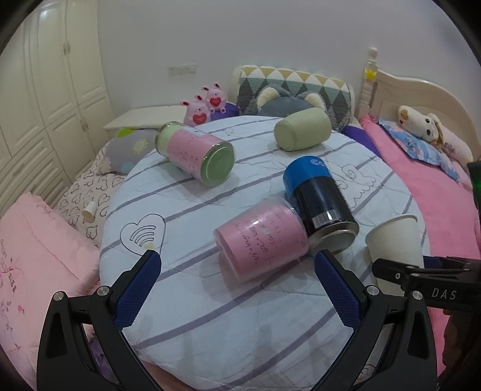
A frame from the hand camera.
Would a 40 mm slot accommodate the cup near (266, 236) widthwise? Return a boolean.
false
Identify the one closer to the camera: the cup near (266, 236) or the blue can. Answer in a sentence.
Of the cup near (266, 236) and the blue can, the shallower in depth is the cup.
